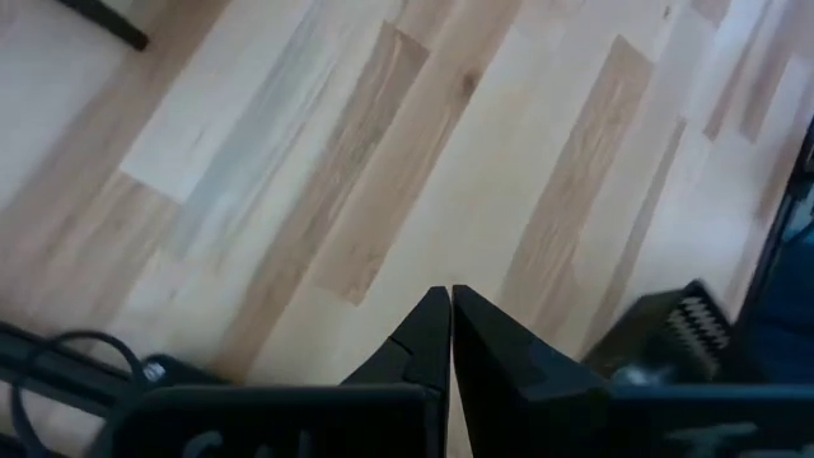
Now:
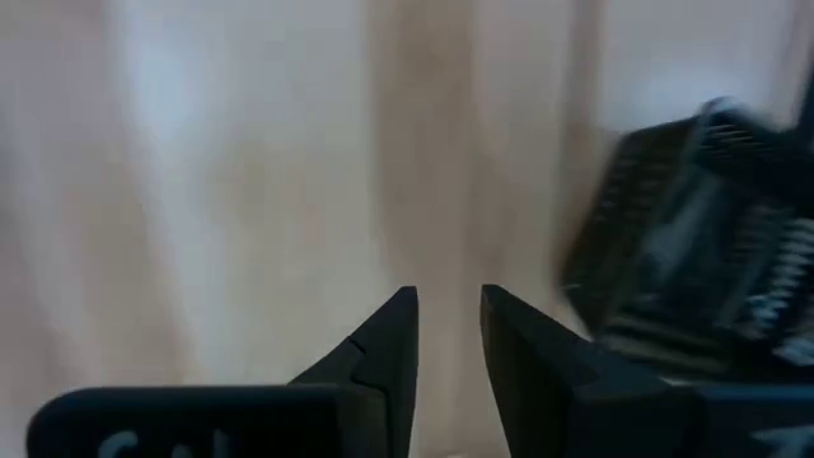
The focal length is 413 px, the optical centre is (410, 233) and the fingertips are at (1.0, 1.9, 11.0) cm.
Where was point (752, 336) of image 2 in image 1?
out of view
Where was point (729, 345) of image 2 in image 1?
out of view
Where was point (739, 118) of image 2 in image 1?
[706, 294]
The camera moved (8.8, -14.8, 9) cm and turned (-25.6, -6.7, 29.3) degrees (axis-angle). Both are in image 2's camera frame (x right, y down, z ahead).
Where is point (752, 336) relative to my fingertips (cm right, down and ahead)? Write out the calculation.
Match in image 1: out of view, so can't triangulate
Depth ~ 25.5 cm
Right of the camera ~ 21.4 cm
Down from the camera ~ 6.5 cm
Offset = (right, down, depth) - fingertips = (21.4, 6.5, 25.5) - (1.0, 1.9, 11.0) = (20.4, 4.6, 14.5) cm
Between the fingers? no
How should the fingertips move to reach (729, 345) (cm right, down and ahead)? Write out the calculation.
Match in image 1: out of view, so can't triangulate
Depth ~ 26.1 cm
Right of the camera ~ 20.4 cm
Down from the camera ~ 7.2 cm
Offset = (right, down, depth) - fingertips = (20.4, 7.2, 26.1) - (1.0, 1.9, 11.0) = (19.4, 5.3, 15.1) cm
Between the fingers? no
